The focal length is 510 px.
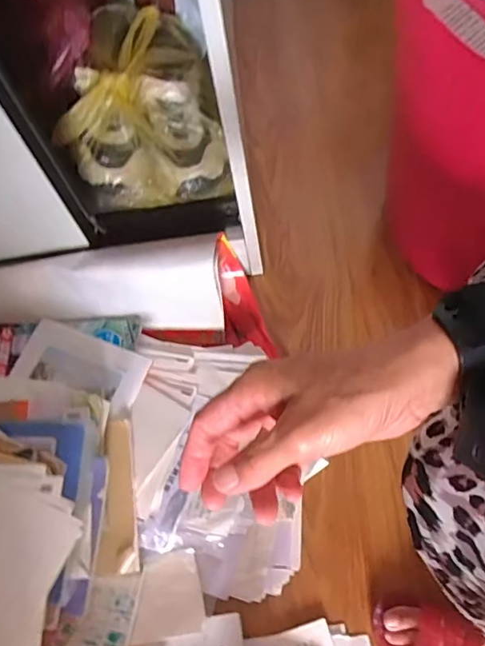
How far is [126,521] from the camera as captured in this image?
61.8cm

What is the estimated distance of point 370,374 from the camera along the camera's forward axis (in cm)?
24.0

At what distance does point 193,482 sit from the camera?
0.296 metres

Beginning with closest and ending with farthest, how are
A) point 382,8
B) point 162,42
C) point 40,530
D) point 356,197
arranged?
1. point 40,530
2. point 162,42
3. point 356,197
4. point 382,8

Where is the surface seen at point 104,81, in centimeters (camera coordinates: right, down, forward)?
(-17.5, -30.5, 71.9)

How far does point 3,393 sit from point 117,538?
0.257 metres

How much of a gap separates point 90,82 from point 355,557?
2.314ft

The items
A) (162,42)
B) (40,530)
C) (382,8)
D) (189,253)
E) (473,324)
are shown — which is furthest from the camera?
(382,8)

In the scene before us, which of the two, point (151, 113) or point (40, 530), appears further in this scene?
point (151, 113)

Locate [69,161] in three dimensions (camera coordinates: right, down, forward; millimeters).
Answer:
(-235, -216, 755)

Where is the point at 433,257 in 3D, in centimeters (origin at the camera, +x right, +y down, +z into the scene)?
(26.5, -8.8, 71.2)

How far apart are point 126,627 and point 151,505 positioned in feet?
0.463

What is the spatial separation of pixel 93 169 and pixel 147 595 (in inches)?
22.16

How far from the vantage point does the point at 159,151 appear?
74.2 cm

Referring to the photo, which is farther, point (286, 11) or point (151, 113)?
point (286, 11)

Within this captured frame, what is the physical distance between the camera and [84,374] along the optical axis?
2.373ft

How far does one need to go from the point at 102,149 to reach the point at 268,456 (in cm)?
63.1

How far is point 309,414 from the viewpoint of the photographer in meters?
0.241

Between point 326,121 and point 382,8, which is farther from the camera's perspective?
point 382,8

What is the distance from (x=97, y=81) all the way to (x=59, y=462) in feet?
1.625

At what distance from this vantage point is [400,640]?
0.529 meters

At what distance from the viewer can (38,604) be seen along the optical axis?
515mm

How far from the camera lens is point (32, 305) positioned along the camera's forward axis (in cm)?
76.4
